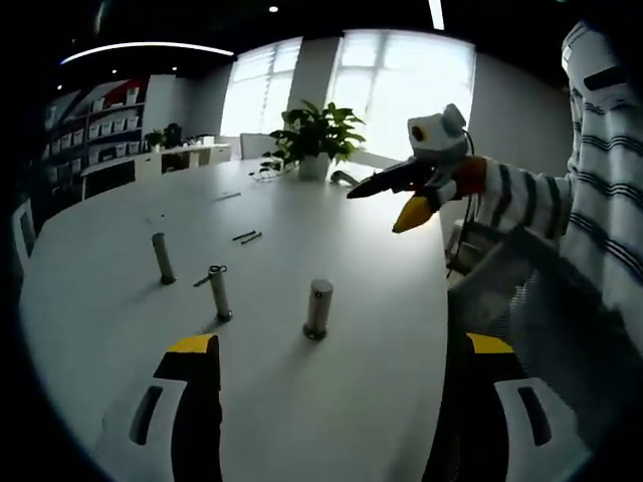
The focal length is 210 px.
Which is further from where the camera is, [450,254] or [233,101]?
[233,101]

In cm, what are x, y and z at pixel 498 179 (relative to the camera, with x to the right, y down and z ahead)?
(23.8, -9.7, 23.4)

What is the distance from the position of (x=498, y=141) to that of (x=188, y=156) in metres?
4.495

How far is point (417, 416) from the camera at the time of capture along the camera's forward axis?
13.2 cm

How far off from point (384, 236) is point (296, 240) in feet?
0.648

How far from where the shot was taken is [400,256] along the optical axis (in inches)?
15.45

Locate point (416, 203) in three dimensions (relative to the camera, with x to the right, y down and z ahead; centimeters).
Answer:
(8.2, -4.3, 20.4)

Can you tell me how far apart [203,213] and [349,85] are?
8.814 ft

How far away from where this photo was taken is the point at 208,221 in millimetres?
384

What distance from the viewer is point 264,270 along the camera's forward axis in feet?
0.933

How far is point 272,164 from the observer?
2.464 ft

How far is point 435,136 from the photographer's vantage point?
22.0 centimetres

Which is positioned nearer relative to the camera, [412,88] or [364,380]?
[364,380]

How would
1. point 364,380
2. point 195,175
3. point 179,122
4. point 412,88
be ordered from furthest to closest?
1. point 179,122
2. point 412,88
3. point 195,175
4. point 364,380

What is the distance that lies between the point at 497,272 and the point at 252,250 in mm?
380

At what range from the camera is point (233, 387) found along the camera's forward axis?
0.133 m

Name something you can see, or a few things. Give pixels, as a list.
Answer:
- striped sleeve [523, 196]

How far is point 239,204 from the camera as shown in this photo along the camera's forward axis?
0.494m
